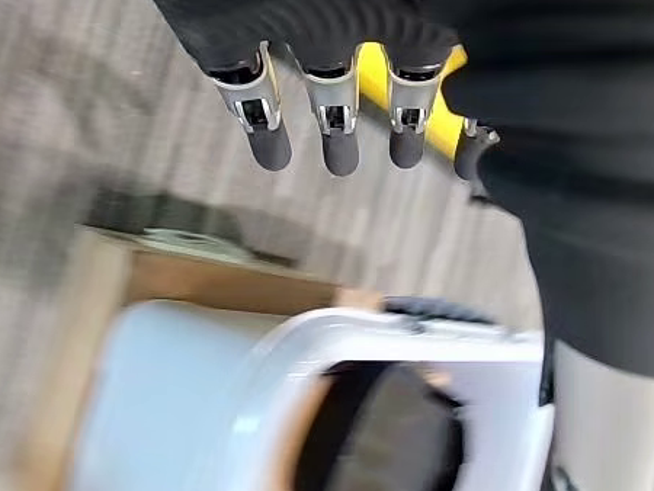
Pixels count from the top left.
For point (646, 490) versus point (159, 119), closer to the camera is point (646, 490).
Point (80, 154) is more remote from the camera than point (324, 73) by 46.2 cm.
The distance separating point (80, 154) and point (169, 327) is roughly 34.0 cm.
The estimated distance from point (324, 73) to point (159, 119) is 57.7 cm.
